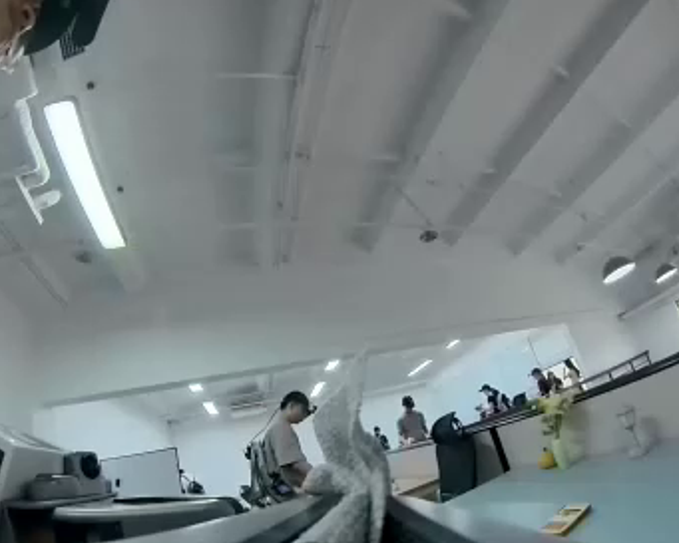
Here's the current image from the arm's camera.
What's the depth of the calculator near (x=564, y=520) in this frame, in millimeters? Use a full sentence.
From where the picture was taken, the calculator near (x=564, y=520) is about 423mm away.

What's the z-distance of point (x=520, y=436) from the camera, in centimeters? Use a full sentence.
The camera sees point (x=520, y=436) at a depth of 115.8cm.

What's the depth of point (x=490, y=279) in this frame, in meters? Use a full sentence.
The range from the camera to point (x=490, y=279) is 4.359m.

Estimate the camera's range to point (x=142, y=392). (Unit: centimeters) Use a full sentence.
Looking through the camera, point (x=142, y=392) is about 257.8cm away.

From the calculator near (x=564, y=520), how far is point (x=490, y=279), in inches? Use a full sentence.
The real-world distance between the calculator near (x=564, y=520) and point (x=490, y=279) is approximately 171.7in.

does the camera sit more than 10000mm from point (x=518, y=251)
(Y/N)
N

